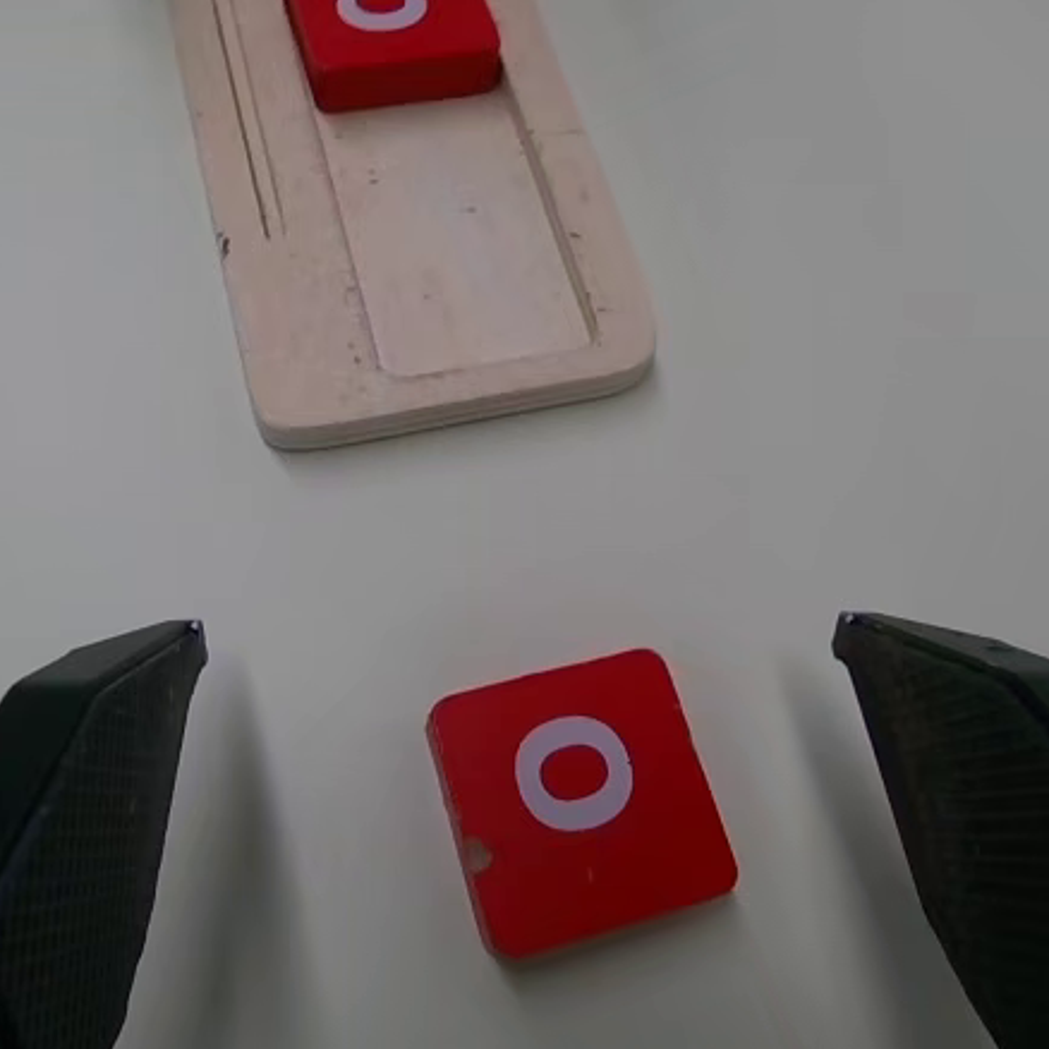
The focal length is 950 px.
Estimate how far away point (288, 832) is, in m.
0.124
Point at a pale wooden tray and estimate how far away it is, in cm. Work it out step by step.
Pixel: (429, 262)
Endpoints: (217, 227), (589, 148)
Size in the image = √((589 - 217)² + (227 - 148)²) = 380 px
True size ≈ 6.2 cm
Depth = focal length × true size / size in the image = 950 × 6.2 / 380 = 15.5 cm
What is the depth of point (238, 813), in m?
0.124
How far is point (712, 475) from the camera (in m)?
0.148
